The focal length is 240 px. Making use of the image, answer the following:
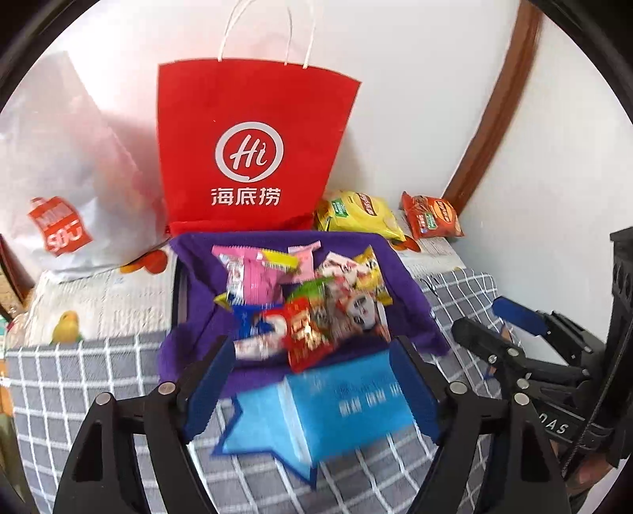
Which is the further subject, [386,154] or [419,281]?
[386,154]

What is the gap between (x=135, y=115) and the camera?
0.24 metres

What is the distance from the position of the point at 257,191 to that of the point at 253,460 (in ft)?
1.06

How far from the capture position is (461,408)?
59mm

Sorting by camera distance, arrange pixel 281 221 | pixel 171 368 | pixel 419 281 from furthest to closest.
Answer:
pixel 419 281 → pixel 281 221 → pixel 171 368

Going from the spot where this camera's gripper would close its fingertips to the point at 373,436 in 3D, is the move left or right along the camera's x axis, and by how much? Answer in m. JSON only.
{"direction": "right", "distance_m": 0.057}

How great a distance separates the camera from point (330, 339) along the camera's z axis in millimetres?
282

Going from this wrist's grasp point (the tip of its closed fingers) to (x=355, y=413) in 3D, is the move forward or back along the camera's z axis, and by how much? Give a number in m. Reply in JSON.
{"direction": "forward", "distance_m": 0.062}

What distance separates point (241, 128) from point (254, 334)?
23.3cm

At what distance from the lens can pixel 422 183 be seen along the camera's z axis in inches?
22.22

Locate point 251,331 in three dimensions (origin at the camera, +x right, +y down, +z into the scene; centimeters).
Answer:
(-6.5, 6.2, 25.2)

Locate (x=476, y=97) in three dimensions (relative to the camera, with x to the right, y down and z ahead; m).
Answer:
(0.411, -0.443, 0.374)

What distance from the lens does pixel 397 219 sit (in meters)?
0.55

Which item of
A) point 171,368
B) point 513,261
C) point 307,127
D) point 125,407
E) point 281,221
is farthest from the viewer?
point 513,261

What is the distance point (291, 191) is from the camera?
1.063ft

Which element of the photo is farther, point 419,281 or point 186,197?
point 419,281

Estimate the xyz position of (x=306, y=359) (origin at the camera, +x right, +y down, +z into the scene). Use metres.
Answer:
(-0.005, 0.084, 0.233)

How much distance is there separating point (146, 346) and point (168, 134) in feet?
0.79

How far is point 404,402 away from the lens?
0.21 meters

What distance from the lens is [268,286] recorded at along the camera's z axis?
0.852 ft

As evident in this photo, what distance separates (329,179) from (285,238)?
0.661 ft

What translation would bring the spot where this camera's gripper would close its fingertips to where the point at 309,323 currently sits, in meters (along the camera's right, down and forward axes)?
(-0.001, 0.014, 0.111)

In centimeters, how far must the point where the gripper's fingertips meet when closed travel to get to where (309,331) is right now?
11.0

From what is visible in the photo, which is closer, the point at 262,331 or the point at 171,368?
the point at 171,368

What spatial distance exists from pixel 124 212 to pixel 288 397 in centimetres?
29.3

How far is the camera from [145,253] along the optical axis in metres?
0.31

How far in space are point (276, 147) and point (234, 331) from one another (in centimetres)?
22.9
